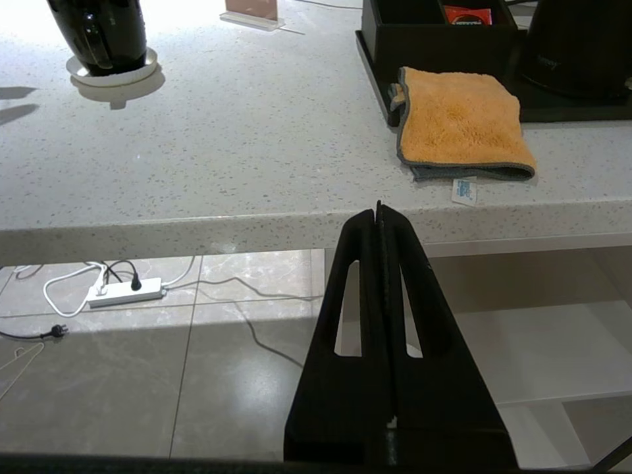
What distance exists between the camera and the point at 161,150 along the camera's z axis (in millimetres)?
385

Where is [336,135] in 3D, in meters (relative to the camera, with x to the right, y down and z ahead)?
(0.019, -0.097, 0.397)

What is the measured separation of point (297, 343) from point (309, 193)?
0.995m

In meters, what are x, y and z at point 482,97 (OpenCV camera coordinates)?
(0.157, -0.131, 0.383)

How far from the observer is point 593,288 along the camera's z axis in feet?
2.411

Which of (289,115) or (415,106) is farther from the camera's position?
(289,115)

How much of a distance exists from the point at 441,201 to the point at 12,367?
54.92 inches

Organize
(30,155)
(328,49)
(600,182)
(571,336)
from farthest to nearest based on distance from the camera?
(571,336) → (328,49) → (30,155) → (600,182)

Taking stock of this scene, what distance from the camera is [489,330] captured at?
2.244 ft

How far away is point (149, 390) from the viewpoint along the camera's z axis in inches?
46.40

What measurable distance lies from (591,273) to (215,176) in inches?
28.98

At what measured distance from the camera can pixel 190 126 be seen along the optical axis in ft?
1.360

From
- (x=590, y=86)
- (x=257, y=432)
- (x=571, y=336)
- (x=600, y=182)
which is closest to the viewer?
(x=600, y=182)

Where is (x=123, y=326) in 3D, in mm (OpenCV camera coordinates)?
(-591, 276, 1316)

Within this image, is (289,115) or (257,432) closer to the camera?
(289,115)

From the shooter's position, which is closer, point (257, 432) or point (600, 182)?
point (600, 182)

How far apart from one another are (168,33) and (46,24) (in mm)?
182

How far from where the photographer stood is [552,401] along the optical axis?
60.7 cm

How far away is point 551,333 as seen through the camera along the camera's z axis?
0.677 m

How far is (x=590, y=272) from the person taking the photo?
758 mm

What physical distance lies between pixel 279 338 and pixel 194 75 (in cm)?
92.7

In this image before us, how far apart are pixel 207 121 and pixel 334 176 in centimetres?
15.5

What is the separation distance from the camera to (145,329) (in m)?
1.307
